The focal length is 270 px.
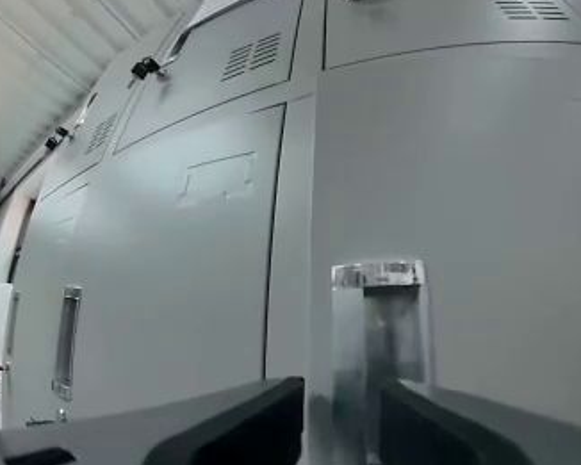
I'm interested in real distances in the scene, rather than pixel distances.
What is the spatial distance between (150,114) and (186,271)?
9.70 inches

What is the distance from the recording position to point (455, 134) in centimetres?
13.7

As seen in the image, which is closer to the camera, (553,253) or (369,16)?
(553,253)

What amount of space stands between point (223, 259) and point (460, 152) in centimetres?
15.8

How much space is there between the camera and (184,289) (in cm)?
17.9

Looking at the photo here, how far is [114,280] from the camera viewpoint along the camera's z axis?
0.221m

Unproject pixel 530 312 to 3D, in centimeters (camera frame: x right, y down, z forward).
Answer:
(10.5, 3.5, 8.8)

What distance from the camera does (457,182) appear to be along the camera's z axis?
0.126m

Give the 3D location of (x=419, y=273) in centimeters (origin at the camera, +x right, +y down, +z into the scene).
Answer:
(6.2, 2.0, 11.9)

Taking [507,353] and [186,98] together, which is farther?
[186,98]

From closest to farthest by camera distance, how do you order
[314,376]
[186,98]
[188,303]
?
[314,376] → [188,303] → [186,98]

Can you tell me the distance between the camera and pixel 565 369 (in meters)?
0.071

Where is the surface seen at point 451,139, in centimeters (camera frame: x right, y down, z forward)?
(9.2, -5.6, 13.7)

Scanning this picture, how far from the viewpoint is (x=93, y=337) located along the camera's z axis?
210 mm

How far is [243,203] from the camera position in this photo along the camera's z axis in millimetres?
185

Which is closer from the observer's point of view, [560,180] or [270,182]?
[560,180]

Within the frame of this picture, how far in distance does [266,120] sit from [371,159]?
0.329 feet

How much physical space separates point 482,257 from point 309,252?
9.0 cm

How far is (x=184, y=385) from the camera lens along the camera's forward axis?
0.152m

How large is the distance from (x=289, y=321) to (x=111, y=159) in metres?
0.328

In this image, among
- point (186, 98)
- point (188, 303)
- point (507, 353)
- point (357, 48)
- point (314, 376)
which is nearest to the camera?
point (507, 353)

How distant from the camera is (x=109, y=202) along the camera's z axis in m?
0.278

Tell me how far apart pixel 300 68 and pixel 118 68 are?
0.557m
